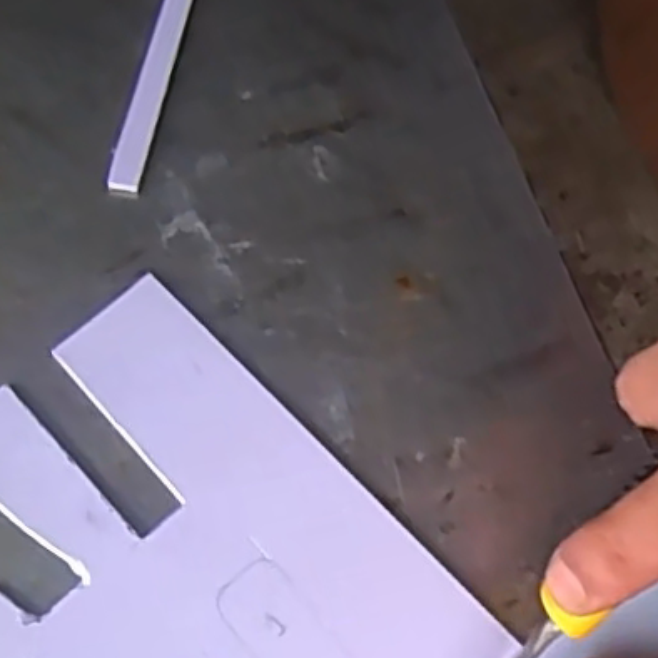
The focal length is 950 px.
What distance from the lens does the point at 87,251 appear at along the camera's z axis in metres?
0.324

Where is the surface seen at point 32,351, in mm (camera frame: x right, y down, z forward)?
(-98, 7, 304)

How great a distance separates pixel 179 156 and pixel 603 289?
100.5cm

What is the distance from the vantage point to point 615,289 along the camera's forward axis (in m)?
1.263

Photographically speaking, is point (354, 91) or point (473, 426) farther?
point (354, 91)

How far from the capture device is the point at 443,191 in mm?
351

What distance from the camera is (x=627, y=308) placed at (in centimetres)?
125.2

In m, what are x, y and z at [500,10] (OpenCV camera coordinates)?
(0.247, -0.468, 1.419)

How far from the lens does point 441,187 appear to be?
35.2cm

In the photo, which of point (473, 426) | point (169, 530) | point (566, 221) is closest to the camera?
point (169, 530)

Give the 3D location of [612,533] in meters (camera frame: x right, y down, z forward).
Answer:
(0.067, 0.049, 0.241)

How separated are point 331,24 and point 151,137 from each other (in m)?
0.092

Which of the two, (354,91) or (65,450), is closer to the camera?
(65,450)

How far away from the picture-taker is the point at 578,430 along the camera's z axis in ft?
1.053

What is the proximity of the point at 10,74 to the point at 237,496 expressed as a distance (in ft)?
0.615

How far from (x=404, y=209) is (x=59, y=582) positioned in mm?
175

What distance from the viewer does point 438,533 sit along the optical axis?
30.1cm

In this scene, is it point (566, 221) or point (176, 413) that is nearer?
point (176, 413)

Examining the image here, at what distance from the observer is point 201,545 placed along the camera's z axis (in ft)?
0.939

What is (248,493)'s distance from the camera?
0.294 meters

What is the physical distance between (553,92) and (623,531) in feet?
3.924

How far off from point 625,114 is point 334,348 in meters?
1.052

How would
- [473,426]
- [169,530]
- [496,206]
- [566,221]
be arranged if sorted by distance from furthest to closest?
[566,221] → [496,206] → [473,426] → [169,530]
